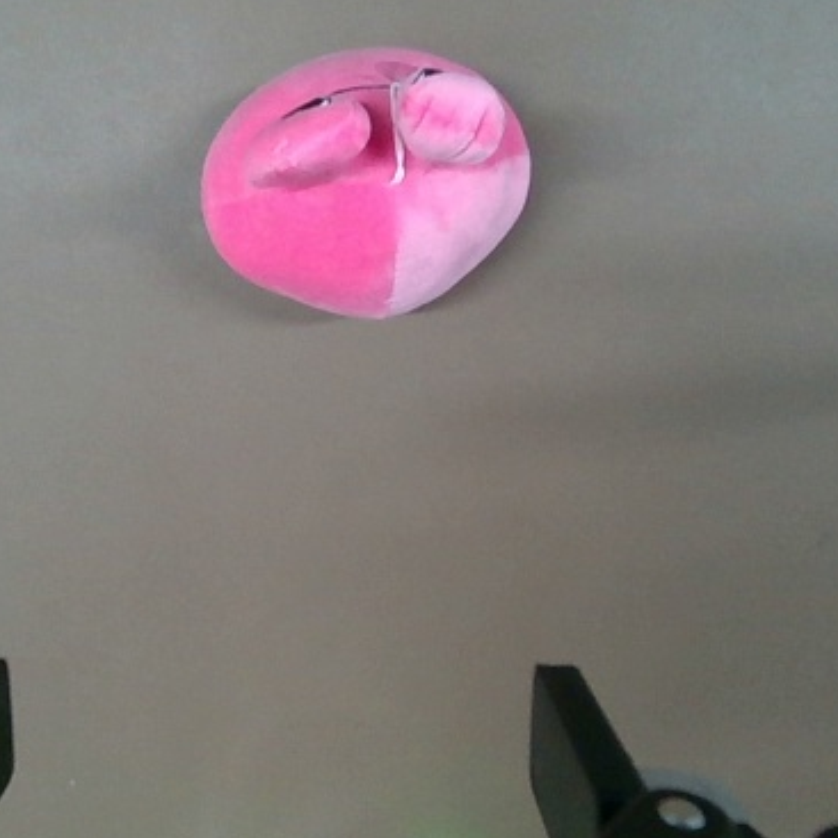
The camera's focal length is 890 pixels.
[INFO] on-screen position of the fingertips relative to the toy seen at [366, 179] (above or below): below
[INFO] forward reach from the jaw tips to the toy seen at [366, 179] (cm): 27.8
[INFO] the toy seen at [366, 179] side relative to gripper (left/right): right
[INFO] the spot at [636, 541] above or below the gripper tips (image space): above
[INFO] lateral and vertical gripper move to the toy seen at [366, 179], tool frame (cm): 2.8 right, 13.9 up
